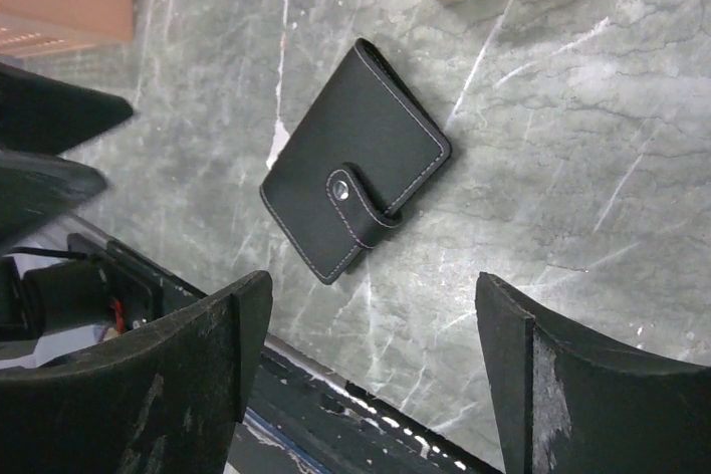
how far is the card holder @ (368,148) off the gripper centerline, left or right?
left: 0.5 centimeters
In this picture, how far from the camera is the card holder?
20.5 centimeters
